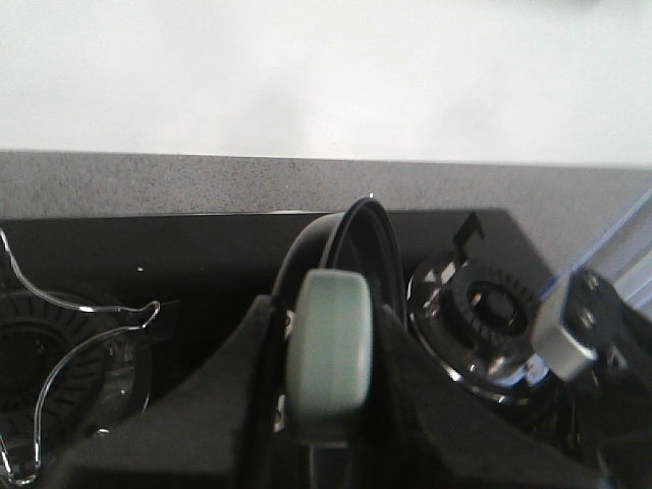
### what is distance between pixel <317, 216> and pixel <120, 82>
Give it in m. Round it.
0.25 metres

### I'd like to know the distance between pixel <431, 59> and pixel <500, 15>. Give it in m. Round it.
0.09 metres

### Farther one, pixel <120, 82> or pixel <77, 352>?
Pixel <120, 82>

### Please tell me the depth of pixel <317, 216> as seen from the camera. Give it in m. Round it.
0.59 metres

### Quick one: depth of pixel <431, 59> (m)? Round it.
0.60 metres

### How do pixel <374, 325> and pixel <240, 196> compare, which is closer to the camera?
Pixel <374, 325>

